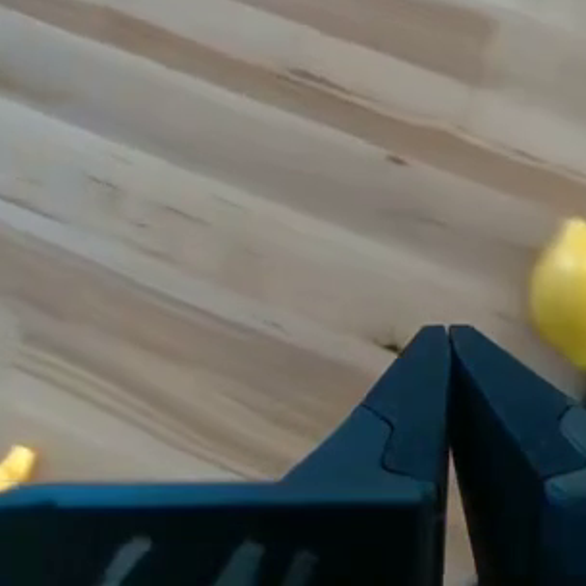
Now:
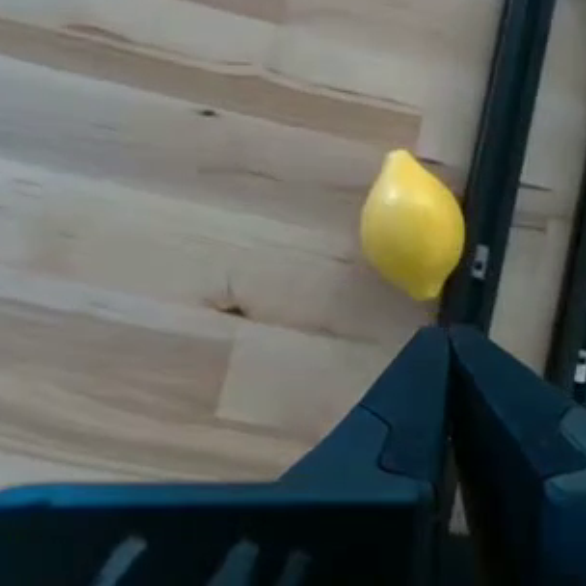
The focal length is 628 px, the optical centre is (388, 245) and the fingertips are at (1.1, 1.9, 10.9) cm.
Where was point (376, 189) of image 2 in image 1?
[548, 253]
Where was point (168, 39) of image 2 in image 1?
[371, 90]
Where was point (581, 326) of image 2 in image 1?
out of view
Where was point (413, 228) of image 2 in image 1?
[581, 295]
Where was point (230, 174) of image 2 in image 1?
[409, 219]
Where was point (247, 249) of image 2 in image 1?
[415, 292]
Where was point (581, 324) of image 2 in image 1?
out of view
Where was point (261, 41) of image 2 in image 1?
[455, 100]
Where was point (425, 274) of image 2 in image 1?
out of view
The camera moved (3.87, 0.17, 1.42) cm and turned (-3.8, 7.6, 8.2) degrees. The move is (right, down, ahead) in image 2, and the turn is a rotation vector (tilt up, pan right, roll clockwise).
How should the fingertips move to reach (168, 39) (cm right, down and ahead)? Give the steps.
Match in image 1: (371, 90)
Lens distortion: small
Corrected for the turn = (371, 90) rotated by (3.8, -7.6, -8.2) degrees = (260, 53)
Shift in x = 260 - 168 = 92 px
Pixels from centre = 260 - 388 = -128 px
Depth = (focal length * move right - pixels from centre * move ahead) / shift = (628 * 3.87 - (-128) * 1.42) / 92 = (2430.36 - (-181.76)) / 92 = 2612.12 / 92 = 28.4 cm
Right of the camera = (x - centre x) * depth / focal length = (168 - 388) * 28.4 / 628 = -9.9 cm
Down from the camera = (y - centre y) * depth / focal length = (39 - 245) * 28.4 / 628 = -9.3 cm
Offset = (right, down, depth) - fingertips = (-9.9, -9.3, 28.4) - (1.1, 1.9, 10.9) = (-11.0, -11.2, 17.5) cm
Would closing now pinch that exact spot? no
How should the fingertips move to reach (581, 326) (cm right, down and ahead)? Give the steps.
Match in image 1: out of view, so can't triangulate
Estimated depth ≈ 28.3 cm
Right of the camera = (x - centre x) * depth / focal length = (581 - 388) * 28.3 / 628 = 8.7 cm
Down from the camera = (y - centre y) * depth / focal length = (326 - 245) * 28.3 / 628 = 3.7 cm
Offset = (right, down, depth) - fingertips = (8.7, 3.7, 28.3) - (1.1, 1.9, 10.9) = (7.6, 1.8, 17.4) cm
Would closing now pinch that exact spot? no
